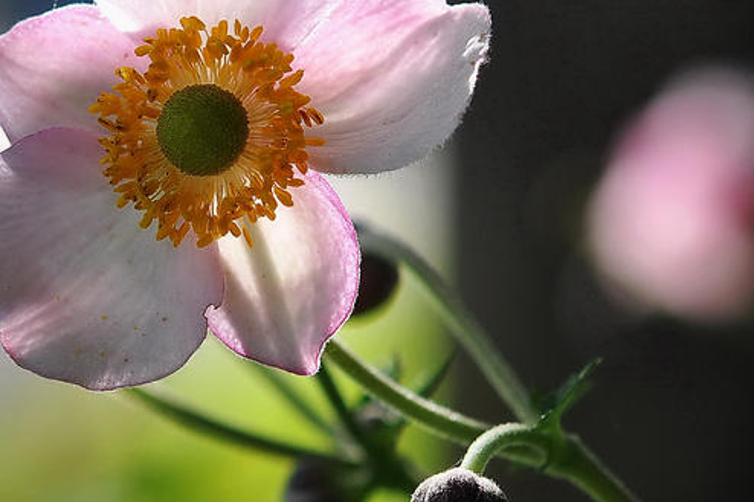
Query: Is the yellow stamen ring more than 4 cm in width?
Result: nope
